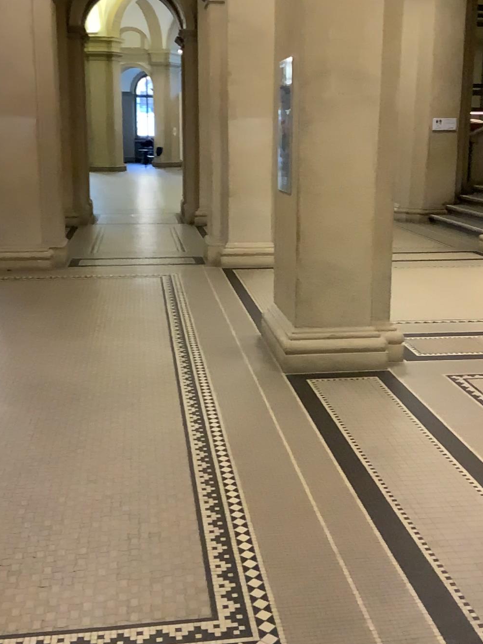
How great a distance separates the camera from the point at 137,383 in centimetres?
487

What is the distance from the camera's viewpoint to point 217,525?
323 cm

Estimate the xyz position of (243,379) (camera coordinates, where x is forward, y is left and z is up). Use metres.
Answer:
(4.97, -0.01, -0.37)

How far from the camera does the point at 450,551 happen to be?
3032 mm

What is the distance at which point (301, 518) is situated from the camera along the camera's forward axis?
130 inches

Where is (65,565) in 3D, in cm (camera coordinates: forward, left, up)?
(294, 65, -89)

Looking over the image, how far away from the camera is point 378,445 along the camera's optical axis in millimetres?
4026

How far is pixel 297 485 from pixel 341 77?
2.63 m

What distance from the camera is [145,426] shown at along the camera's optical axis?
4217 millimetres

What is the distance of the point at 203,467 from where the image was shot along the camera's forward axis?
3758 millimetres

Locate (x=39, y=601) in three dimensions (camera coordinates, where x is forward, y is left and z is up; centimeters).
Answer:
(273, 68, -95)

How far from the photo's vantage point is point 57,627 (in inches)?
102

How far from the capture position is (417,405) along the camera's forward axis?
4.56 m
